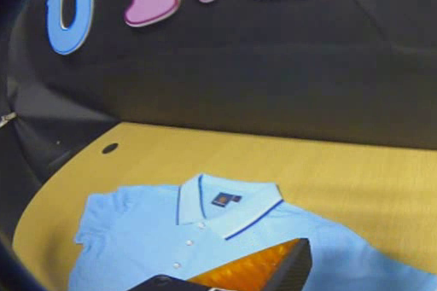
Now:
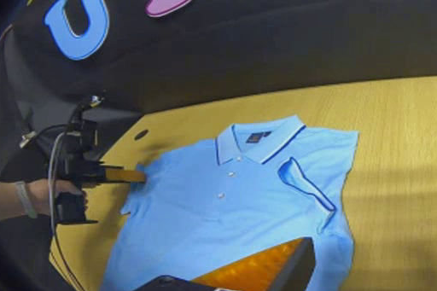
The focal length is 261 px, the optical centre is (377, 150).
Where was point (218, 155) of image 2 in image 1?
[179, 212]
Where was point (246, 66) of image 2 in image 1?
[229, 100]
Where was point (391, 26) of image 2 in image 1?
[415, 88]
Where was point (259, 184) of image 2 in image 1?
hidden
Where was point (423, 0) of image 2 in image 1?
out of view
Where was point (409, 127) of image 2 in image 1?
[408, 228]
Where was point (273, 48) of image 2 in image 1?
[263, 86]
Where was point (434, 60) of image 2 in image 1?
out of view
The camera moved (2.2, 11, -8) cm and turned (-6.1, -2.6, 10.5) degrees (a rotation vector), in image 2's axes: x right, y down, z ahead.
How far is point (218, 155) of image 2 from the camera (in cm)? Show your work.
Match in image 1: (179, 212)
Lens distortion: too large to triangulate
Estimated depth ≈ 40.4 cm
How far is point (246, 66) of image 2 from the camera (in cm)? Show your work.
Match in image 1: (229, 100)
Lens distortion: too large to triangulate
Estimated depth ≈ 47.3 cm
